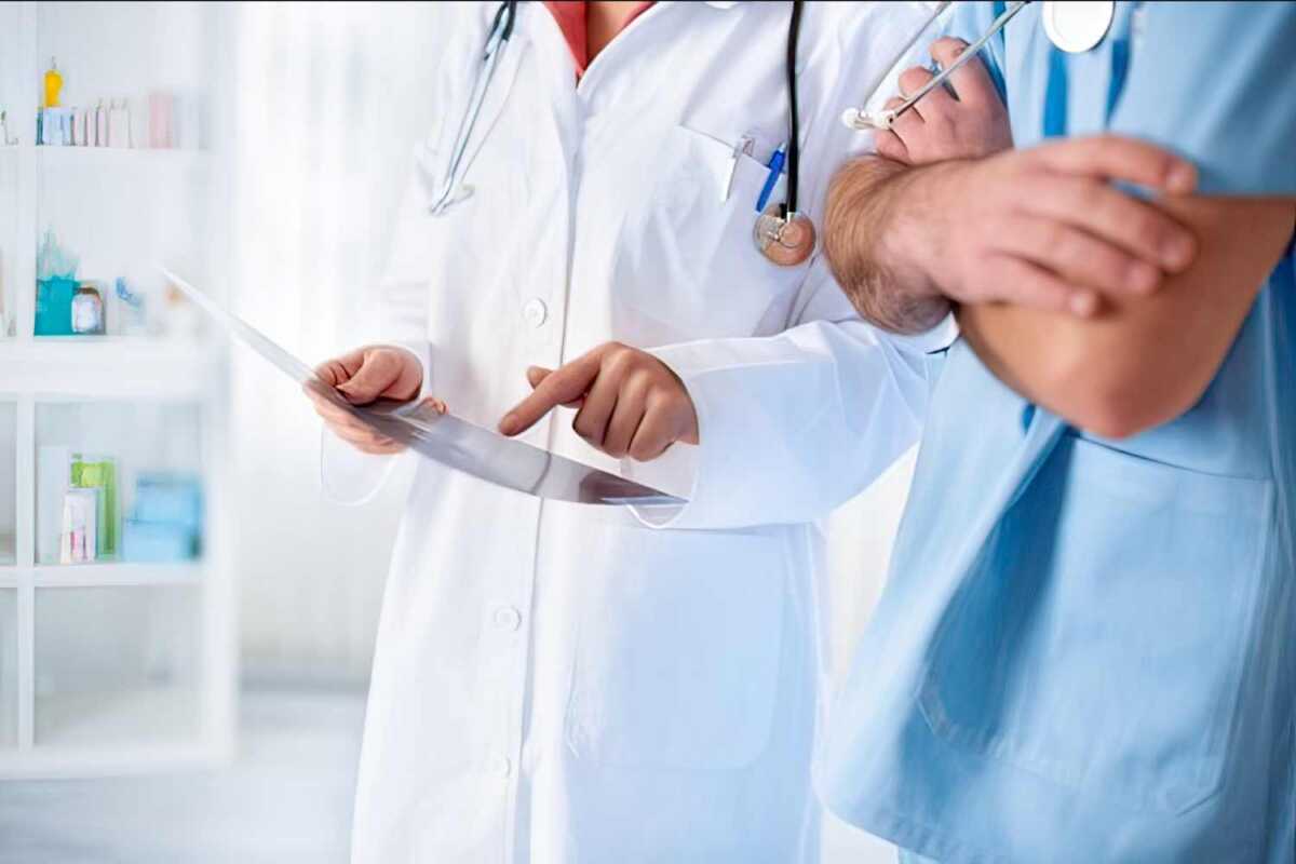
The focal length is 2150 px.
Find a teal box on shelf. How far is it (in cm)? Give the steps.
Pixel: (164, 520)
Opposite edges: (149, 563), (180, 474)
Span in pixels = √((180 − 149)² + (563 − 474)²) = 94 px
Actual span ≈ 14.9 cm
Distance from the camera = focal length × actual span ÷ span in pixels = 2150 × 14.9 ÷ 94 = 340.8 cm
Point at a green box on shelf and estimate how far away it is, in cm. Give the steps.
Pixel: (106, 499)
Opposite edges: (91, 459), (112, 556)
Span in pixels = √((112 − 91)² + (556 − 459)²) = 99 px
Actual span ≈ 15.0 cm
Distance from the camera = focal length × actual span ÷ span in pixels = 2150 × 15.0 ÷ 99 = 325.8 cm
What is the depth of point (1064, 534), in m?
2.664
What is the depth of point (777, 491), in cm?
336.7
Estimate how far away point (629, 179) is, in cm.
350.5
